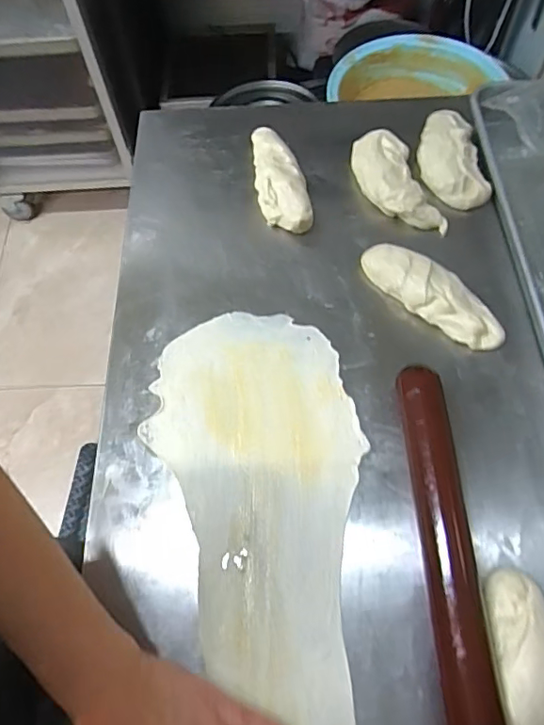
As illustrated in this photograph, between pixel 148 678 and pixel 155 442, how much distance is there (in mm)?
190

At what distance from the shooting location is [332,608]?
0.415 metres

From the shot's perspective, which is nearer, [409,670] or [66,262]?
[409,670]

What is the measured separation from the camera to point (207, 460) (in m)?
0.467

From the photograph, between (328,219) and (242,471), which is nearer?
(242,471)

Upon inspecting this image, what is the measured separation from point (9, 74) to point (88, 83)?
0.191 metres

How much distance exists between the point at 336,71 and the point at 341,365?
0.850 metres

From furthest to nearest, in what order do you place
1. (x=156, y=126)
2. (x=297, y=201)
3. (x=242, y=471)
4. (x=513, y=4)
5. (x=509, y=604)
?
(x=513, y=4) > (x=156, y=126) > (x=297, y=201) > (x=242, y=471) > (x=509, y=604)

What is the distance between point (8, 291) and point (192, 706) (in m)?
1.525

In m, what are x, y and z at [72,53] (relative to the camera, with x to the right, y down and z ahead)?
(-0.493, -0.761, 1.289)

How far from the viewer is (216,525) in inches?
17.35

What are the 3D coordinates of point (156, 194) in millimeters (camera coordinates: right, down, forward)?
(-139, -203, 632)

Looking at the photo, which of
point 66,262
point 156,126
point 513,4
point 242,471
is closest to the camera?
point 242,471

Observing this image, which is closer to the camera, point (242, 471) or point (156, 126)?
point (242, 471)

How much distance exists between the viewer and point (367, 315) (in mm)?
540

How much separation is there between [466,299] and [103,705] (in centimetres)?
44.3

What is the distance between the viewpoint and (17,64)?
1.310 m

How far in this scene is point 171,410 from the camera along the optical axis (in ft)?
1.605

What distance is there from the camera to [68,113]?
4.646 ft

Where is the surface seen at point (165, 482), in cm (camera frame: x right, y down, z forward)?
(-9.4, 10.6, 46.2)

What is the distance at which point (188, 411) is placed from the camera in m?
0.488

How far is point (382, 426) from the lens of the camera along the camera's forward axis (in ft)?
1.565

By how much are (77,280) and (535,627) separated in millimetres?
1507
